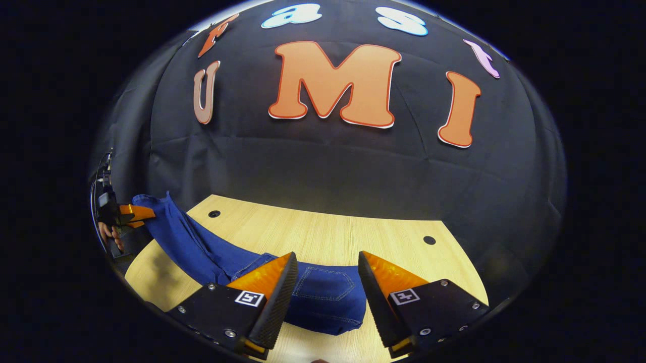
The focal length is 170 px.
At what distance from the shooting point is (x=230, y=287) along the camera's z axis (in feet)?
0.23

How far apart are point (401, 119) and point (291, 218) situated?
0.57 metres

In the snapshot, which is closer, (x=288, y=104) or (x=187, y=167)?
(x=288, y=104)

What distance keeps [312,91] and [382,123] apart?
0.23 m

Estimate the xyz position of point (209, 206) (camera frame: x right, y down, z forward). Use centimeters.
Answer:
(-57.0, 11.9, 65.3)

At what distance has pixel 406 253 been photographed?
44.7 centimetres

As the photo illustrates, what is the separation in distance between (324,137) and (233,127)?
338 mm

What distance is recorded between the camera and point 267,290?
0.08 metres

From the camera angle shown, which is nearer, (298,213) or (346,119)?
(346,119)

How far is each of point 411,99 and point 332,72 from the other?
237mm

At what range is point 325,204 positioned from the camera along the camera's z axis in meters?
0.62

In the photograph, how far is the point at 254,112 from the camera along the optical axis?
17.47 inches

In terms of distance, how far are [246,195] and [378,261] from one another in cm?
68.1

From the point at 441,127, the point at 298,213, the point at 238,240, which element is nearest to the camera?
the point at 441,127

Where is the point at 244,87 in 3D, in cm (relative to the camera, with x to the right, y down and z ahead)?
(-26.3, -36.6, 39.1)

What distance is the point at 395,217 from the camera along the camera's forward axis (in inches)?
24.01

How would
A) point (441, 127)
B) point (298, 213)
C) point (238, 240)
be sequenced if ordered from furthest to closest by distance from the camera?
point (298, 213) > point (238, 240) > point (441, 127)

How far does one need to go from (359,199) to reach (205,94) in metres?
0.76

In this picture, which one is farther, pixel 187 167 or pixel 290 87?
pixel 187 167

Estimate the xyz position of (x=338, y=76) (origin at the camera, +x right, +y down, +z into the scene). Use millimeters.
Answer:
(39, -341, 350)

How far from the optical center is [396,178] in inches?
20.08

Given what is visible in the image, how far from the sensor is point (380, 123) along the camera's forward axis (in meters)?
0.41

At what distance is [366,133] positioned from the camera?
440 mm
